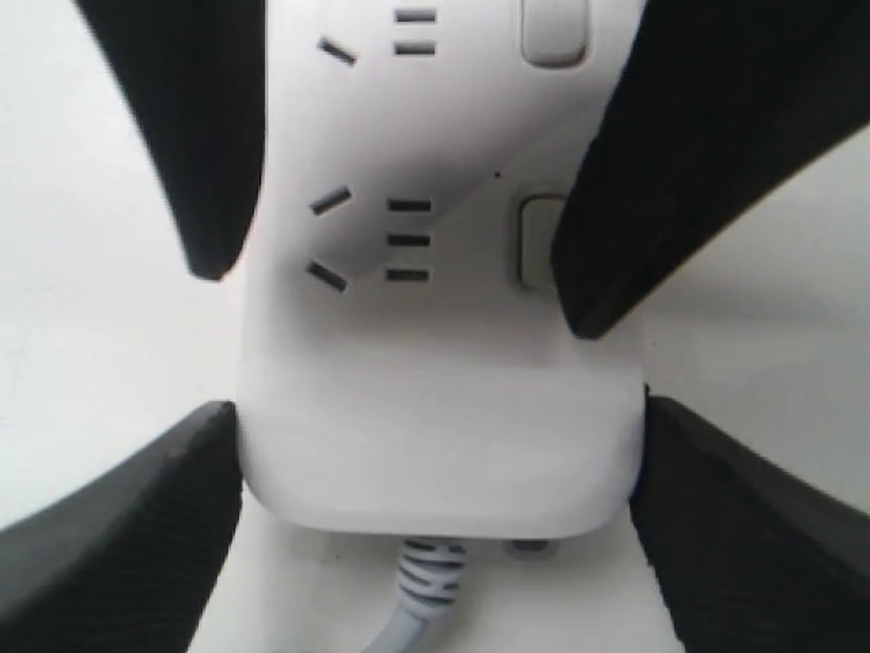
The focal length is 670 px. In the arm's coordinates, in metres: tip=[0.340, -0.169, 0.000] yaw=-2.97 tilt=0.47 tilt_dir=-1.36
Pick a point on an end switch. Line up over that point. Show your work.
End switch: at (532, 242)
Going straight down, the gripper lands at: (441, 474)
Error right in the image ~ 0.015 m
Error up in the image ~ 0.040 m
Image right, in the arm's axes = (cos(yaw), sin(yaw)) = (cos(-2.97), sin(-2.97)) = (-0.985, -0.171)
Image up, in the arm's axes = (-sin(yaw), cos(yaw)) = (0.171, -0.985)
Move = error right * image right + error up * image up = 0.015 * (-0.985, -0.171) + 0.040 * (0.171, -0.985) = (-0.008, -0.042) m
Goal = tip + move = (0.340, -0.169) + (-0.008, -0.042) = (0.332, -0.211) m
Length of the move = sqrt((-0.008)**2 + (-0.042)**2) = 0.043 m
Lined up before moving (within 0.02 m)? 0.043 >= 0.02, so no
